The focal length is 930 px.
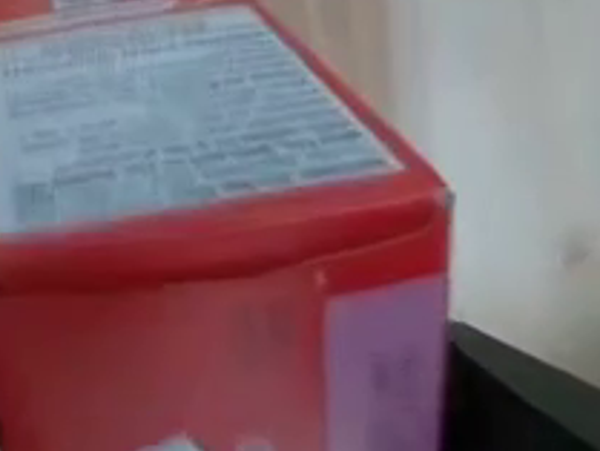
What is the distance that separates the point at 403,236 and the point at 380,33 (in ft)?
0.430

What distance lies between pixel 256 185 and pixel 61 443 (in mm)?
28

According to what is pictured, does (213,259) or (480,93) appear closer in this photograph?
(213,259)

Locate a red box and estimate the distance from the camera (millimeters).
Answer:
(190,343), 79 millimeters

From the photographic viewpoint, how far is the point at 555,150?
0.767 ft

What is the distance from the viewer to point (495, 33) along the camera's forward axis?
0.213 metres

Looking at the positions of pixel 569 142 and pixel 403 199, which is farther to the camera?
pixel 569 142

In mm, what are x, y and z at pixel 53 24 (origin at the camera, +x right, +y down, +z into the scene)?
(-35, -29, 128)

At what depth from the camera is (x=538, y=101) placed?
0.741 feet

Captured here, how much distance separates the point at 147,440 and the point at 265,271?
0.063 ft

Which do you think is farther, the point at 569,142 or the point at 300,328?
the point at 569,142

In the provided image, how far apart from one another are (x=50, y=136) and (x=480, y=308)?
17.6cm

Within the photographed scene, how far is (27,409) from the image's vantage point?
0.077 m

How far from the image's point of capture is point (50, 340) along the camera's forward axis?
7.5cm

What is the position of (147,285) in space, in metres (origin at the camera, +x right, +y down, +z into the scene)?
(-0.013, 0.005, 0.075)

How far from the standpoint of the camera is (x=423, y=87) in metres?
0.214

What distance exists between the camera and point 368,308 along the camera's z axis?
0.270 feet

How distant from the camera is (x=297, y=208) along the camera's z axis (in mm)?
78
